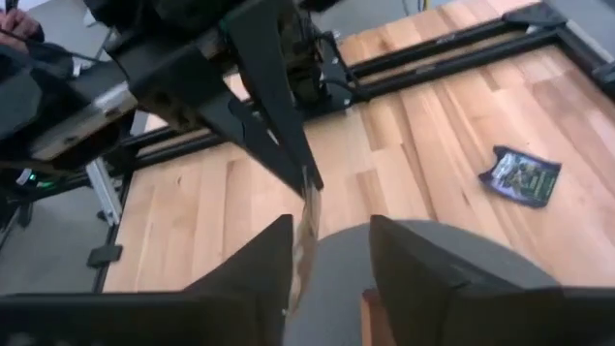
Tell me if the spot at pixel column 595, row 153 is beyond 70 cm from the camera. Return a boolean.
False
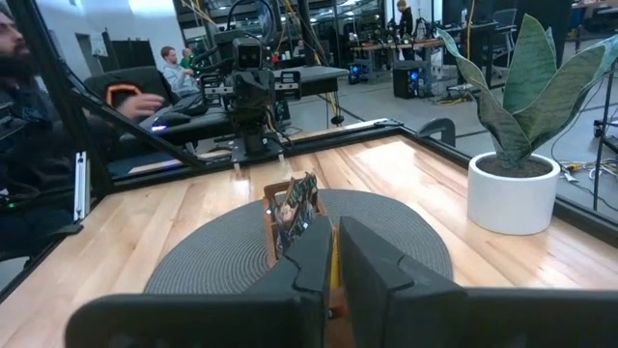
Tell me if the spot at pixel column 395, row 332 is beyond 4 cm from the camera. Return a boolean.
True
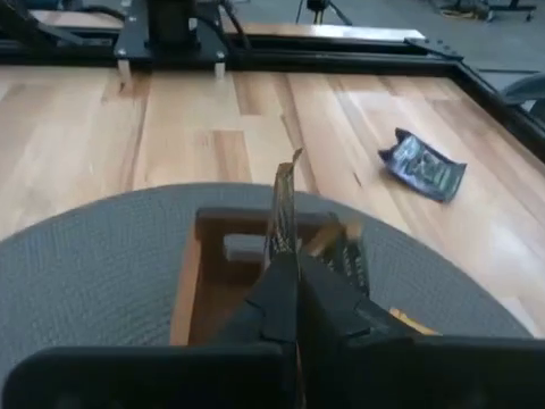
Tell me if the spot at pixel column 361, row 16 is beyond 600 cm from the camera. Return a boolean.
False
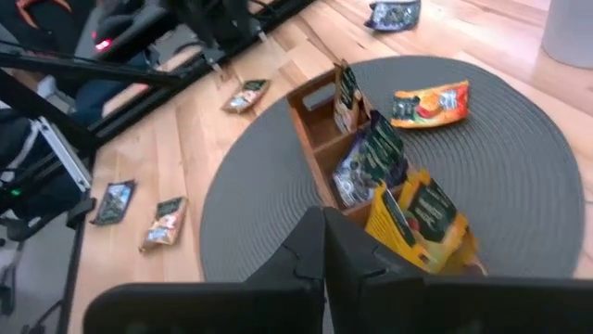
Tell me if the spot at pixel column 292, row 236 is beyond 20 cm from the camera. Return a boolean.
False
